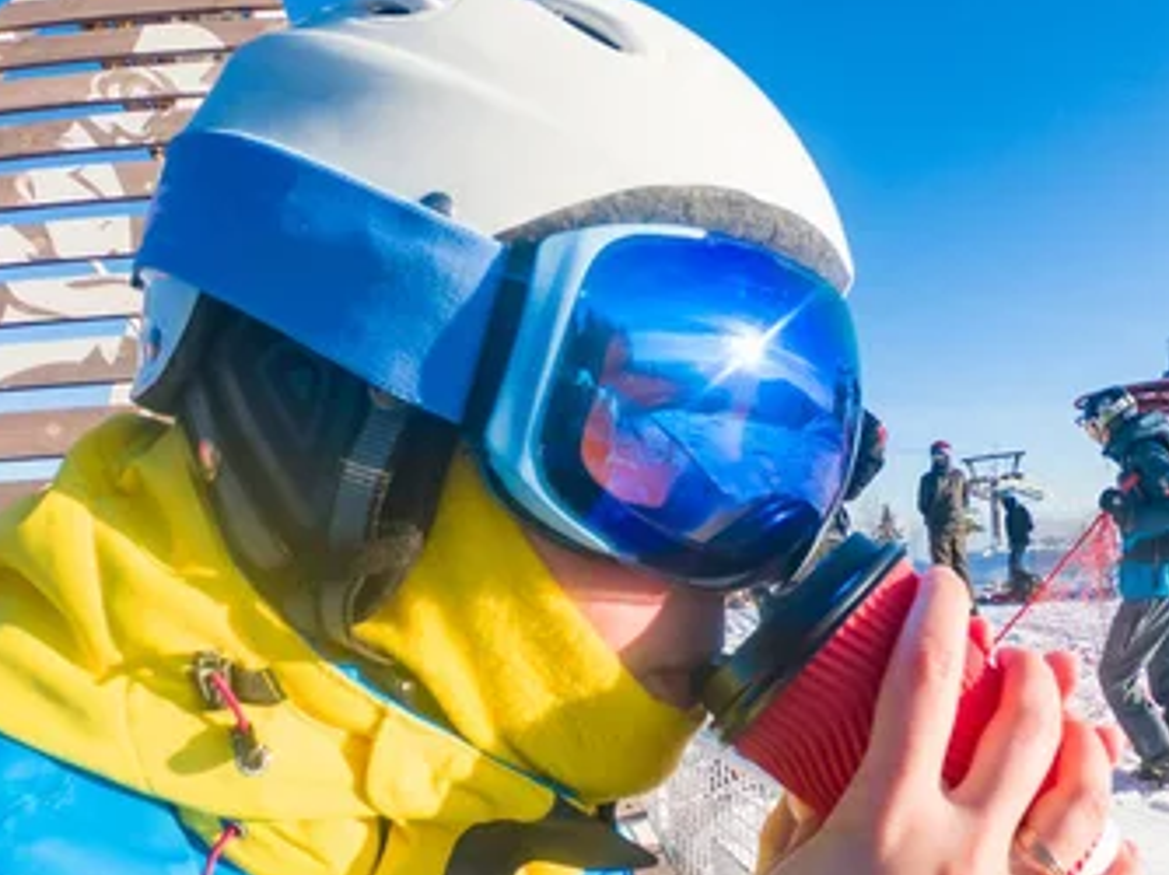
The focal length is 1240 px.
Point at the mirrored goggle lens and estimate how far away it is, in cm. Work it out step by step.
Location: (705, 407)
Opposite edges: (694, 239), (712, 586)
Apparent span = √((712 - 694)² + (586 - 239)²) = 347 px
Real span ≈ 11.4 cm
Distance = focal length · real span / apparent span = 1240 · 11.4 / 347 = 40.7 cm
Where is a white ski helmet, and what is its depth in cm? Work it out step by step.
Location: (477, 159)
Opposite edges: (204, 460), (666, 19)
Apparent span = √((666 - 204)² + (460 - 19)²) = 639 px
Real span ≈ 21.3 cm
Distance = focal length · real span / apparent span = 1240 · 21.3 / 639 = 41.3 cm
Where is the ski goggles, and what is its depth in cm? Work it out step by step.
Location: (554, 355)
Opposite edges: (162, 194), (841, 474)
Apparent span = √((841 - 162)² + (474 - 194)²) = 734 px
Real span ≈ 23.7 cm
Distance = focal length · real span / apparent span = 1240 · 23.7 / 734 = 40.0 cm
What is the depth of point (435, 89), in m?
0.416
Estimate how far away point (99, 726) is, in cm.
36.4
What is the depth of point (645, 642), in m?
0.407
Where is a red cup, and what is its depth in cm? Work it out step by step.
Location: (841, 684)
Opposite edges: (754, 635), (1118, 838)
Apparent span = √((1118 - 754)² + (838 - 635)²) = 417 px
Real span ≈ 12.0 cm
Distance = focal length · real span / apparent span = 1240 · 12.0 / 417 = 35.7 cm
